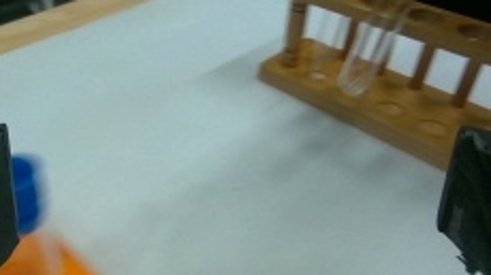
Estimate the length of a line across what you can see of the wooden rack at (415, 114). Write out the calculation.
Actual span ≈ 9.0 cm
Edge pixels: (430, 161), (472, 20)
Span in the image = sqrt((472 - 430)^2 + (161 - 20)^2) = 147 px
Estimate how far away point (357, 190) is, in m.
0.284
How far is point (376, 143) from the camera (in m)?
0.318
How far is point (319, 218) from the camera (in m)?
0.267
